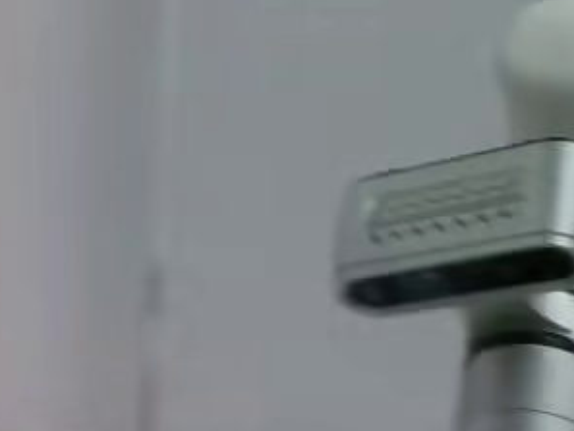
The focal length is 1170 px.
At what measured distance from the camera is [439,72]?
0.865 metres

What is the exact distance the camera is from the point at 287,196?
2.947 feet

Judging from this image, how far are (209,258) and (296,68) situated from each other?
16.1 centimetres

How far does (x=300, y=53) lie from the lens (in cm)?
88.8

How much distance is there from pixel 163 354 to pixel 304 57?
257 mm

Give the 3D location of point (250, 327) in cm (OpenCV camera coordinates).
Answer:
(-2.8, 8.6, 91.3)

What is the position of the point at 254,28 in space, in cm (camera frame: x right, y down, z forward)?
(-2.5, -14.3, 89.5)

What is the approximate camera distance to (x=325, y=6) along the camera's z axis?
882mm

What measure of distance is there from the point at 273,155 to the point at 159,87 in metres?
0.103

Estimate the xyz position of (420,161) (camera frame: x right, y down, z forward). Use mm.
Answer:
(99, -40, 872)

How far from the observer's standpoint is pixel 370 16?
2.869 ft

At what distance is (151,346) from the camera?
0.932 metres

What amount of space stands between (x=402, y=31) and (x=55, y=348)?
1.124 feet

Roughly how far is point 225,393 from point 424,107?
27.0 centimetres

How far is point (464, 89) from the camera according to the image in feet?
2.827

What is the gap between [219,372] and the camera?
921 millimetres

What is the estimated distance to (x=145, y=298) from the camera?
36.56 inches

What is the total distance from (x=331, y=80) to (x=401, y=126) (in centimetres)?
6.3
